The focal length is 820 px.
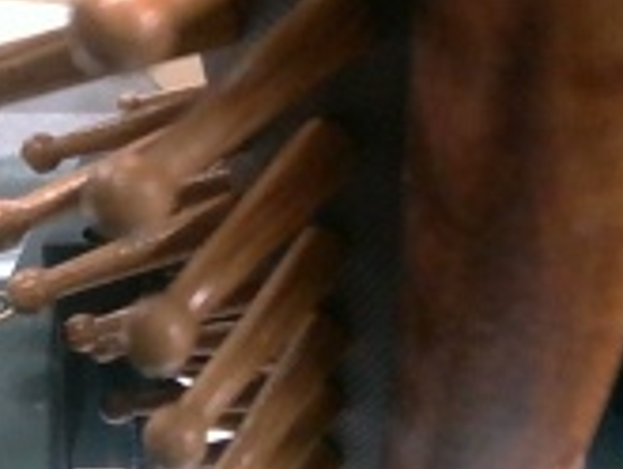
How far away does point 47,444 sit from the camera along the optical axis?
0.194 feet

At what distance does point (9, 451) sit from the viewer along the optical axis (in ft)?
0.191

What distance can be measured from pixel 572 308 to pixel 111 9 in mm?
33

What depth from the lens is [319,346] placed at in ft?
0.229

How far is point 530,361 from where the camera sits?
0.184 feet

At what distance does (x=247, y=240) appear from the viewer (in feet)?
0.191

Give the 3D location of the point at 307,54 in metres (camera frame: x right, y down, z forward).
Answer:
(0.000, -0.011, 0.050)

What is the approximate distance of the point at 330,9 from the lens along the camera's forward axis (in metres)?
0.050

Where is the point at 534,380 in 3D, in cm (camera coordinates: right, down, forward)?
(1.5, 1.0, 5.7)

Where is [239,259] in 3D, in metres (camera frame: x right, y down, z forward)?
(-0.005, 0.002, 0.058)

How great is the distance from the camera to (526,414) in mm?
60

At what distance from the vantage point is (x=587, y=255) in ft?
0.165

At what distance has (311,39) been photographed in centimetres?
5.0
